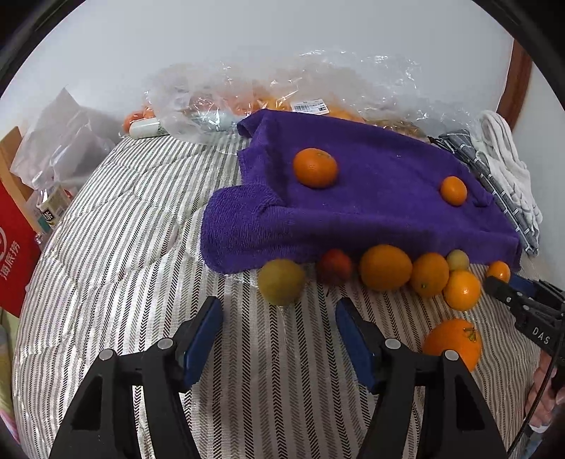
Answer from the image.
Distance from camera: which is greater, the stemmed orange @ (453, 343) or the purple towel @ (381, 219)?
The purple towel.

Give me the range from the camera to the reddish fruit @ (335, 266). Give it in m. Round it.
0.13 metres.

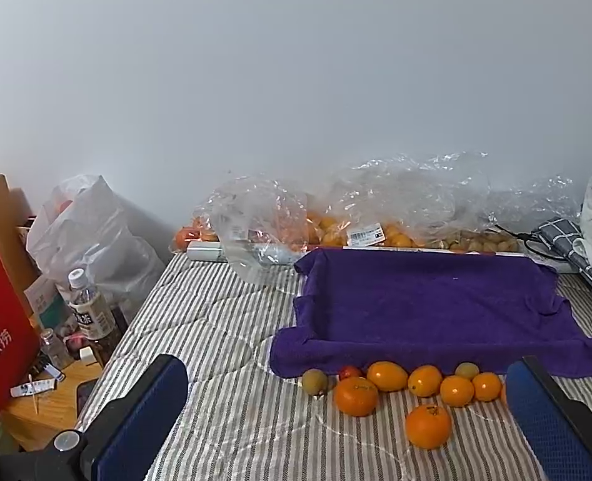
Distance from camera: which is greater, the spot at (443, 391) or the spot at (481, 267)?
The spot at (481, 267).

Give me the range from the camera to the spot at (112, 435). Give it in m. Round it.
0.07 metres.

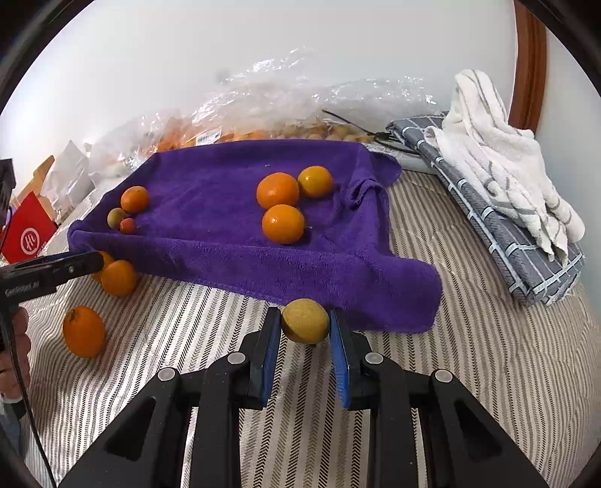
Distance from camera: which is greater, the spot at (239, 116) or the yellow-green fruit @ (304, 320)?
The spot at (239, 116).

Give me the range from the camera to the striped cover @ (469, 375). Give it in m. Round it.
0.11 metres.

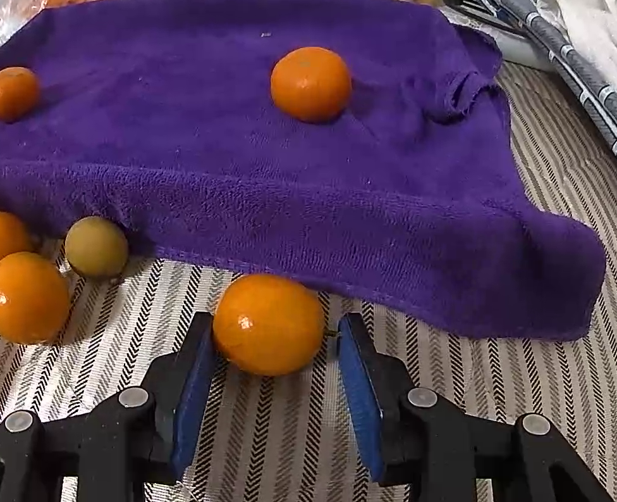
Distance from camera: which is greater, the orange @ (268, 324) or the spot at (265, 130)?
The spot at (265, 130).

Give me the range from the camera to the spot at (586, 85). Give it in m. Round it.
0.19 metres.

